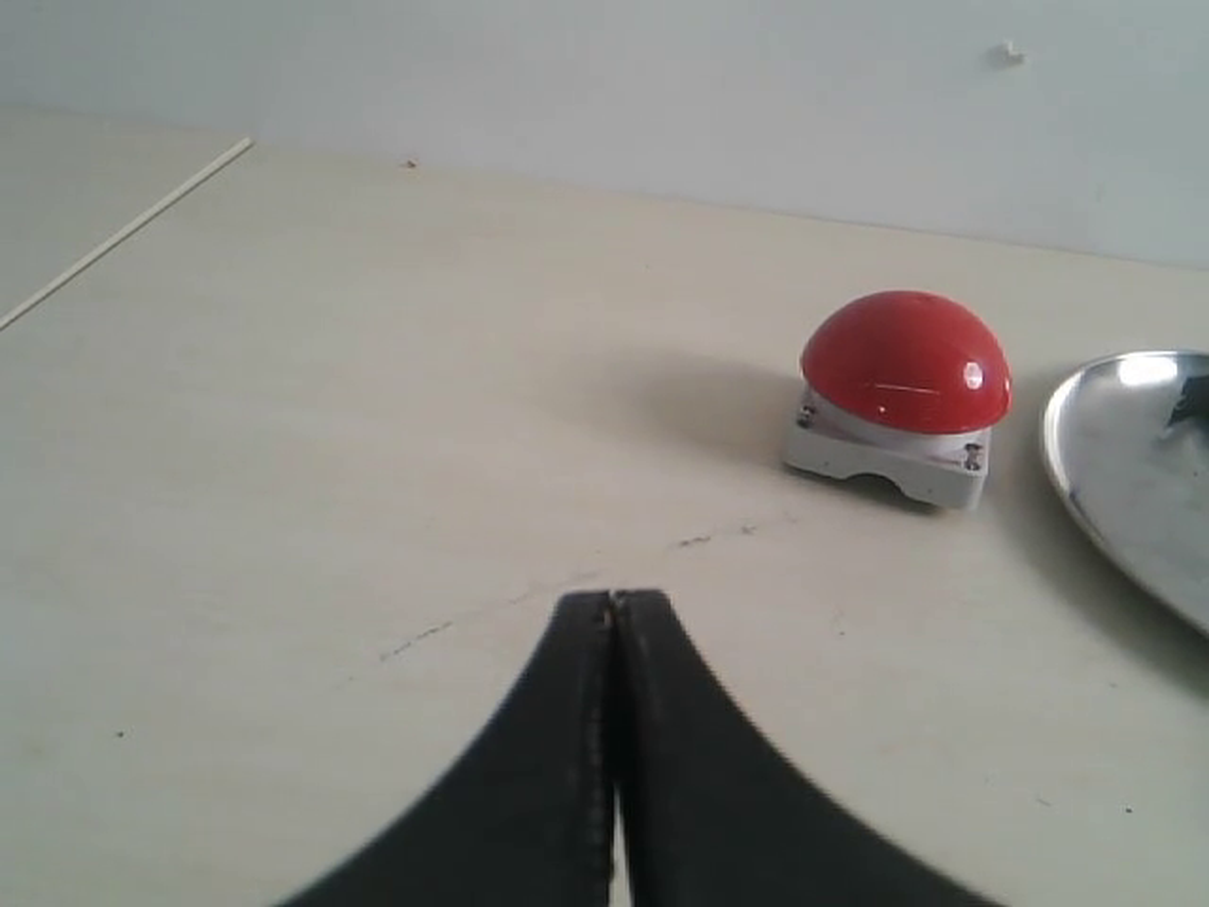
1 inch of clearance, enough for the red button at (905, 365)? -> No
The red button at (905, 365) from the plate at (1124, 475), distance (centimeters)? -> My estimate is 13.4 centimeters.
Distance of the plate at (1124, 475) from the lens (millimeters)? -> Approximately 442 millimeters.
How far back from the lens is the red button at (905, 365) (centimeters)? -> Somewhere near 39.8 centimeters.
